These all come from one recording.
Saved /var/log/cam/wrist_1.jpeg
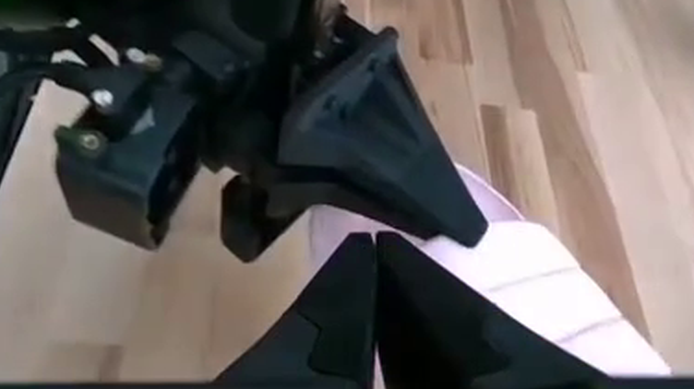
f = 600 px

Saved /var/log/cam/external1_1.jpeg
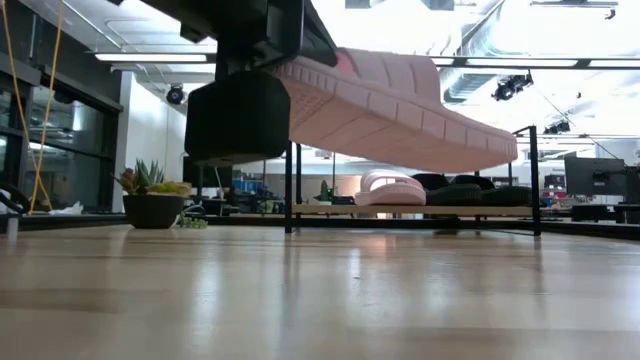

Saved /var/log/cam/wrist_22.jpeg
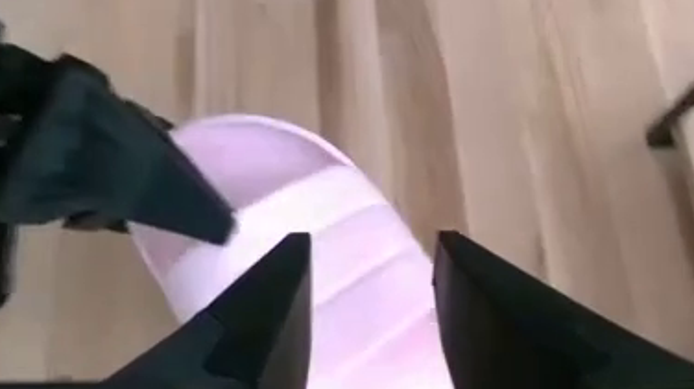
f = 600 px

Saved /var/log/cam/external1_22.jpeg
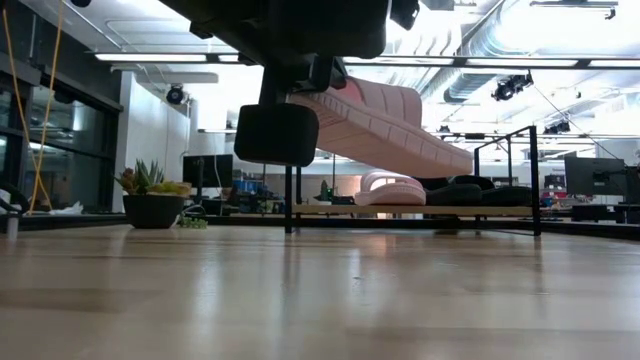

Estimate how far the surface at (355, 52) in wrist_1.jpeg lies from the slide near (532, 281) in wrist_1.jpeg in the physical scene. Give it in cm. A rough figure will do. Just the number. 10
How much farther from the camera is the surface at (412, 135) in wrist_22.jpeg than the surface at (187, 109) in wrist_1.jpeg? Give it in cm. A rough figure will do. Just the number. 21
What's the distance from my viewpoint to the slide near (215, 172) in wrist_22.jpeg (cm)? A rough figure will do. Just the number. 23
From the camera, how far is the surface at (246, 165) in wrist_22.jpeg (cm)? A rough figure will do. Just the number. 24
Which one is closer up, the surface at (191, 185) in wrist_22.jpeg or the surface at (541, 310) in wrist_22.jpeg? surface at (541, 310) in wrist_22.jpeg
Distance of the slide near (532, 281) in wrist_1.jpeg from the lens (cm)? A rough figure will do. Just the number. 21
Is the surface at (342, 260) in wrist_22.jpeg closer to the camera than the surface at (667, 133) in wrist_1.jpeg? Yes.
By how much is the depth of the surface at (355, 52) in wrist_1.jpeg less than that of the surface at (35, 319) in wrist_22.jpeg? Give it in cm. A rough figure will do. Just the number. 18
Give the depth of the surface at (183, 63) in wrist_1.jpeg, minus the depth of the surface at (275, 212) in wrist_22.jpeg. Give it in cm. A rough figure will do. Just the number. -4
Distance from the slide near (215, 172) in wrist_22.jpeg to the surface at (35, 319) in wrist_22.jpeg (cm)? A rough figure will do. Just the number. 23
